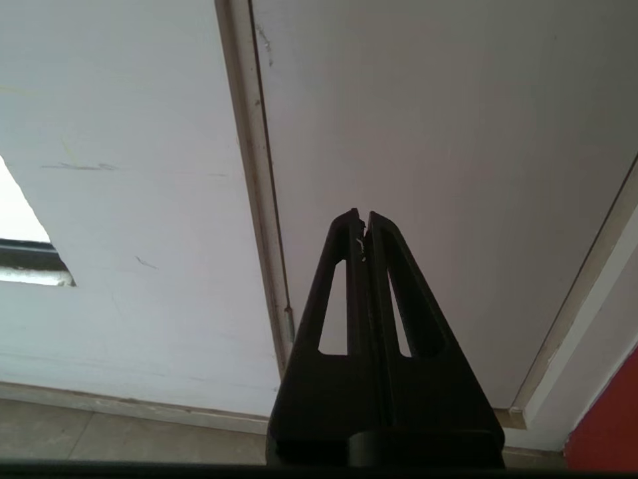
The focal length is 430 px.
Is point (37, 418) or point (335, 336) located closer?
point (335, 336)

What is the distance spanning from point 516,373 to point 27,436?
1237mm

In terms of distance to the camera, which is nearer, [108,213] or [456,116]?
[456,116]

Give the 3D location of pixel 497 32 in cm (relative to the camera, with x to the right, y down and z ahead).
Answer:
(20.6, -23.9, 49.8)

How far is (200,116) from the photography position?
59.1cm

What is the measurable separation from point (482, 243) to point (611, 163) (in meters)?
0.204

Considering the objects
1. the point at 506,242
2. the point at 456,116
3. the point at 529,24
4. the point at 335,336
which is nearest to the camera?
the point at 529,24

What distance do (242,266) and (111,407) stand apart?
712 mm

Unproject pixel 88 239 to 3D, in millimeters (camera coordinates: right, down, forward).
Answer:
(-411, -1, 774)

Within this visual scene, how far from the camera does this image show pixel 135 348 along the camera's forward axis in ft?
3.207

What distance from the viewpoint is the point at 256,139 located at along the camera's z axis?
2.081 feet

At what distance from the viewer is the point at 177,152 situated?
24.86 inches

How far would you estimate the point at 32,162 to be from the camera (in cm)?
68.3

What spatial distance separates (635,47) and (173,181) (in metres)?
0.623

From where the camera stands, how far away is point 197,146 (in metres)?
0.622

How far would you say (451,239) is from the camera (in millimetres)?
692

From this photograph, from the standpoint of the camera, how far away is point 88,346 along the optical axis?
1005mm

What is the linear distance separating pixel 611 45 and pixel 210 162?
20.63 inches

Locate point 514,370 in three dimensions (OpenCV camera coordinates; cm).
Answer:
(40.3, 27.1, 88.0)

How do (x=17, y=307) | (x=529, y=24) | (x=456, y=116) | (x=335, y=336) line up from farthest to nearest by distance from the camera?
(x=17, y=307), (x=335, y=336), (x=456, y=116), (x=529, y=24)

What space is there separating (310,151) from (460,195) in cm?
23.2

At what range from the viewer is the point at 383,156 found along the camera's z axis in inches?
24.41

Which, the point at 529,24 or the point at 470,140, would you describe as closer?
the point at 529,24
